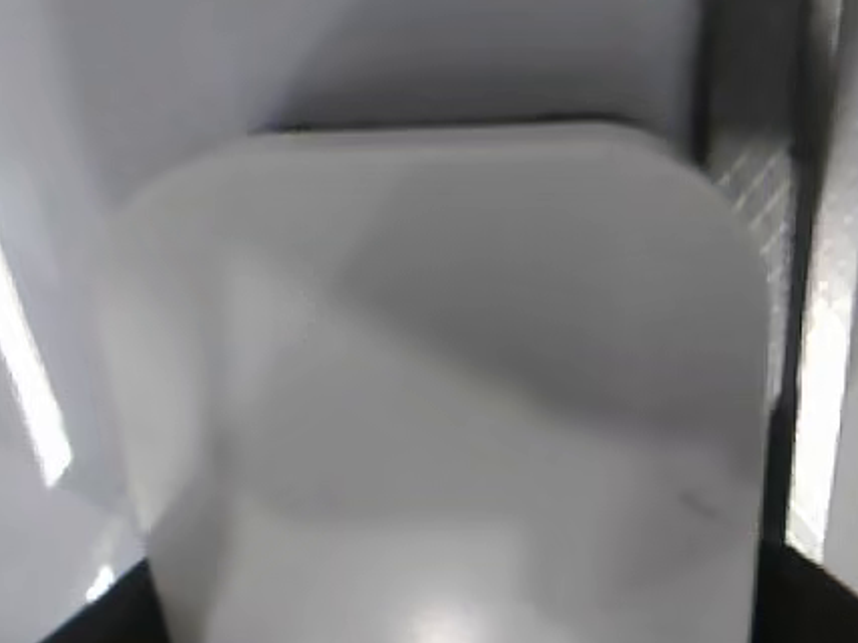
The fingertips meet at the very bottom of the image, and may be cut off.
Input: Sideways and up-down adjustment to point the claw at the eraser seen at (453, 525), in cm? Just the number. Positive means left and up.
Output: (+0.1, +2.2)
